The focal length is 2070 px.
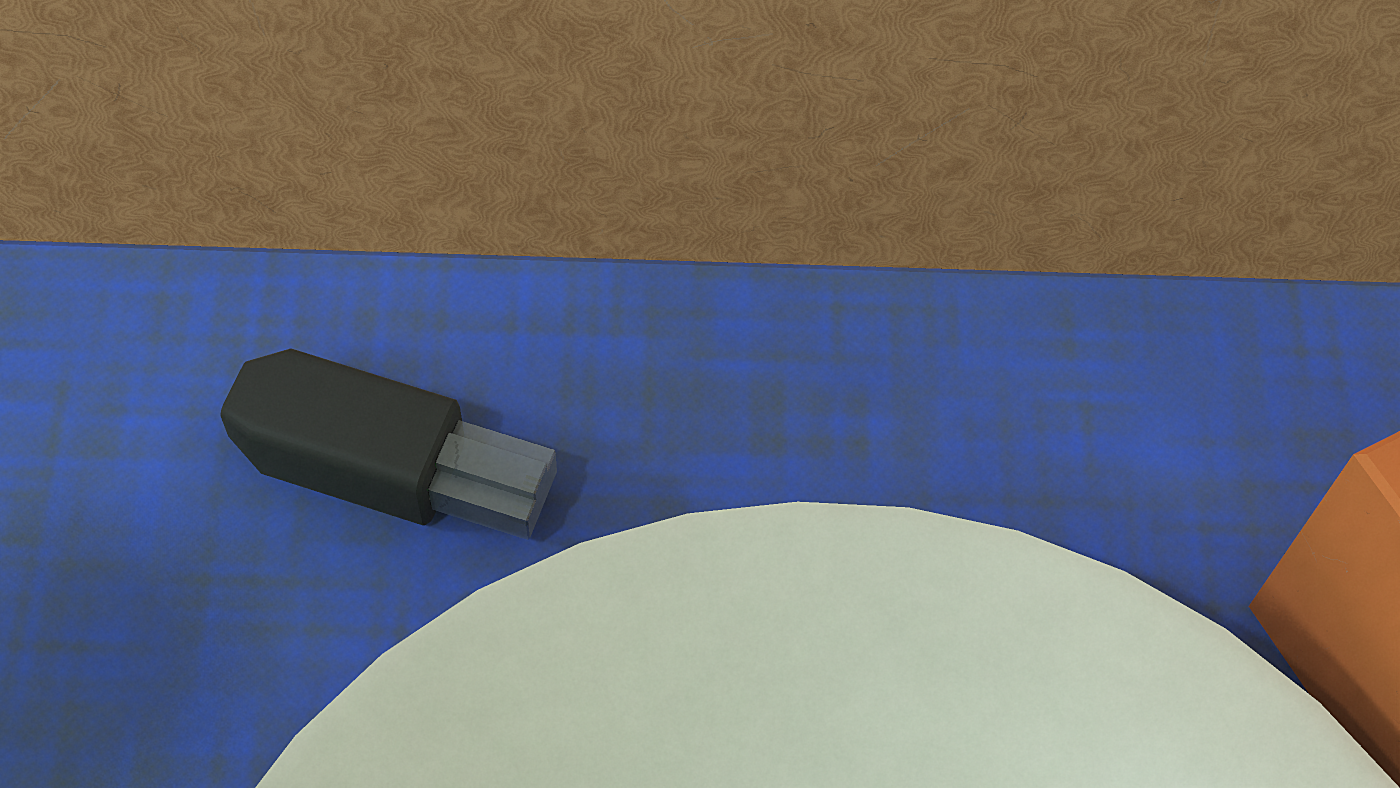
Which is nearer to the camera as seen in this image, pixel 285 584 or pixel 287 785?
pixel 287 785

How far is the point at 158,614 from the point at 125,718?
16 millimetres

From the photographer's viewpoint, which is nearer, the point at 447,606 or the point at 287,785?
the point at 287,785

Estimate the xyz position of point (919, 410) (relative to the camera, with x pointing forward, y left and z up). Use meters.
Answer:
(0.310, -0.033, -0.002)

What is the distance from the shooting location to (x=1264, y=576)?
11.77 inches

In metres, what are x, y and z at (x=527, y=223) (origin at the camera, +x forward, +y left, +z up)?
(0.906, 0.075, 0.074)

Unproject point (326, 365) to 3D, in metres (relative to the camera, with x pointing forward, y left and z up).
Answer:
(0.294, 0.053, 0.004)

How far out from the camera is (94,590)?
11.53 inches

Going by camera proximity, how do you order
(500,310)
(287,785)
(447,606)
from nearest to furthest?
(287,785) < (447,606) < (500,310)

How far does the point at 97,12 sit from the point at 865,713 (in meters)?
0.593

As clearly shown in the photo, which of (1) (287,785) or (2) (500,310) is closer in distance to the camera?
(1) (287,785)

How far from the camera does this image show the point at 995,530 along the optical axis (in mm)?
276

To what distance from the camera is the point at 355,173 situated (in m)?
0.874

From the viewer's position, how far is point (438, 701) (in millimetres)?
266

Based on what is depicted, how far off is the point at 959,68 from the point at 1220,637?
557mm

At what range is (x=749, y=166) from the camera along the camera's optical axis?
865 millimetres

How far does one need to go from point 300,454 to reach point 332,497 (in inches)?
0.53

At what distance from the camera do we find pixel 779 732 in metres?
0.277

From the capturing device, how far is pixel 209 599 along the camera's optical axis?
0.293 metres

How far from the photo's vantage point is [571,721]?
0.272m

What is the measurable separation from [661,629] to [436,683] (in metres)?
0.030

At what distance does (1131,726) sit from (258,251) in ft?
0.489

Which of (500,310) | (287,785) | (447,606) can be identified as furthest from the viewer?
(500,310)
